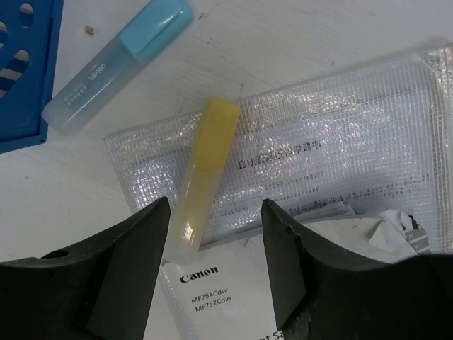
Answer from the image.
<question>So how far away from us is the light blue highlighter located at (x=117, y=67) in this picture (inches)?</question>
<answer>7 inches</answer>
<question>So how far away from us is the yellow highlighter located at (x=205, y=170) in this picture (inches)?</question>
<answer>7 inches</answer>
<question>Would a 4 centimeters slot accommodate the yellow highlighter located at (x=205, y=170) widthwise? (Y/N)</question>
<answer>Y</answer>
